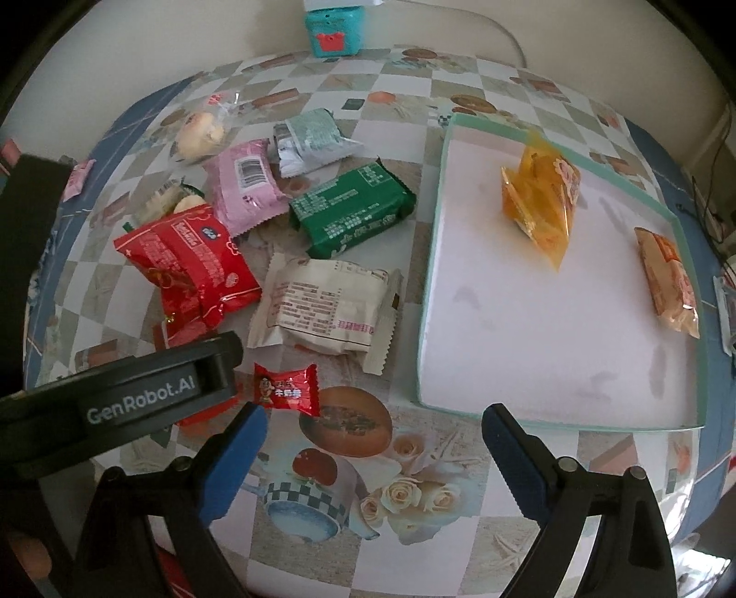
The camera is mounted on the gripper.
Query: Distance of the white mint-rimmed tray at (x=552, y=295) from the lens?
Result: Roughly 0.168 m.
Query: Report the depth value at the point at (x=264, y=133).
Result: Roughly 0.227 m.
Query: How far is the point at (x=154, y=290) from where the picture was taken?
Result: The depth is 0.183 m.
